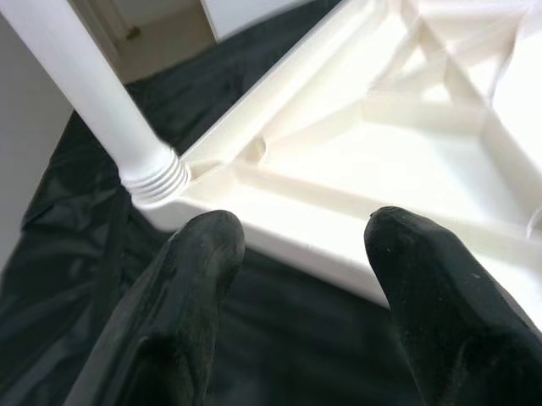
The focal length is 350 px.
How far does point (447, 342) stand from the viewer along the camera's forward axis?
0.205ft

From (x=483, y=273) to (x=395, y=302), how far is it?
2.5 centimetres

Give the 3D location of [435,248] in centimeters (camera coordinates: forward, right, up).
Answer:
(6.9, 3.2, -0.9)

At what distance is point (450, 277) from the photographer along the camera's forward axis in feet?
0.209

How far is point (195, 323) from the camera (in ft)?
0.205

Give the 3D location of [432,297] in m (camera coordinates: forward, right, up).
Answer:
(0.068, 0.031, -0.019)

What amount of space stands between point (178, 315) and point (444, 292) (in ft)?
0.159

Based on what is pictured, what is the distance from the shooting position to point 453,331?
0.200 feet

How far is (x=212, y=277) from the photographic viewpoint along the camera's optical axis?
7.3cm

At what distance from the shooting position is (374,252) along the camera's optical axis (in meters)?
0.093

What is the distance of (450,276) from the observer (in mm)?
64

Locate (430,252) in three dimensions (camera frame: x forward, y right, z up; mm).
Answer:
(69, 31, -10)

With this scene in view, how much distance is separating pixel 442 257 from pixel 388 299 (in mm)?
26

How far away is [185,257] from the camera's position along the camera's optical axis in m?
0.069

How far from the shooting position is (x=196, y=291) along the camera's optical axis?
6.4 centimetres

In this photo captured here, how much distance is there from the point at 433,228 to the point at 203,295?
0.051 m
